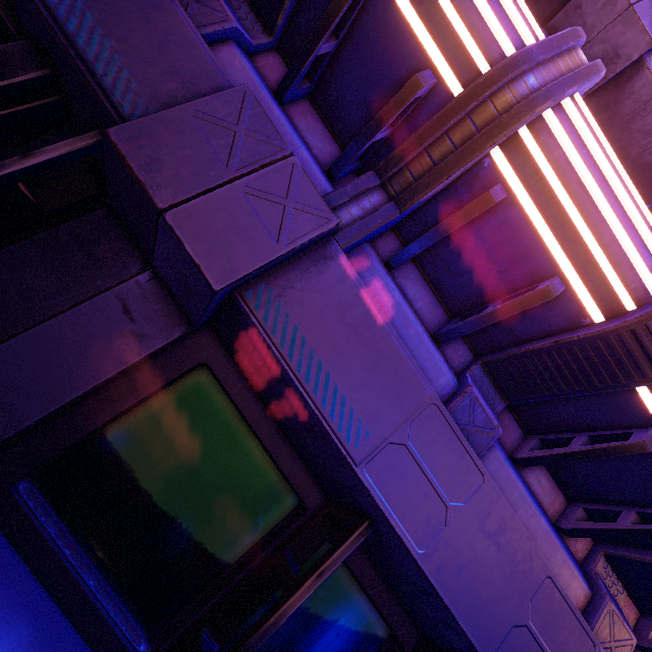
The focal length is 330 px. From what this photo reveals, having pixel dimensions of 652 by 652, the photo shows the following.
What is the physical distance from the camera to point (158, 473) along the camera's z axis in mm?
2035

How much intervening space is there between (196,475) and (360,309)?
1.50m

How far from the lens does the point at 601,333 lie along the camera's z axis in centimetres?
191

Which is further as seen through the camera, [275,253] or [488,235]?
[488,235]

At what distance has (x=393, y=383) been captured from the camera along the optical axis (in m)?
1.85

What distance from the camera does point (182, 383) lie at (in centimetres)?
216

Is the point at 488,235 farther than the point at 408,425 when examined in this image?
Yes

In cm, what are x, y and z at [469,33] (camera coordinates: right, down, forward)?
(78, -159, 177)

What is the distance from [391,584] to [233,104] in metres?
2.99

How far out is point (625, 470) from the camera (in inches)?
89.8

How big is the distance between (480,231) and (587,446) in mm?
1631

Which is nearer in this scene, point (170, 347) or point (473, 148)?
point (473, 148)

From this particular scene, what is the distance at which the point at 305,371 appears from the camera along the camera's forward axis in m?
1.70

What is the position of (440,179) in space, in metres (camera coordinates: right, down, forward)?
(0.67, -0.85, 1.91)

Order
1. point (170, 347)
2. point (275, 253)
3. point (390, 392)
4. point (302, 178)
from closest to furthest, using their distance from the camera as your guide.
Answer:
point (275, 253) < point (302, 178) < point (390, 392) < point (170, 347)

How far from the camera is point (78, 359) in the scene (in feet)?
5.73

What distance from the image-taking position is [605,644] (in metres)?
2.26

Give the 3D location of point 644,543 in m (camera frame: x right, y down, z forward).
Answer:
(2.38, 1.63, 2.44)

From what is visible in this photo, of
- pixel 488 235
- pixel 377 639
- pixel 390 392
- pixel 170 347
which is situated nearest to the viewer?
pixel 390 392

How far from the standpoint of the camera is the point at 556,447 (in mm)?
2531

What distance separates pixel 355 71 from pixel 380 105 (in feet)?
0.94

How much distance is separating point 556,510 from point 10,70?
4.59 meters

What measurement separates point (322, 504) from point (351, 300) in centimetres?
137
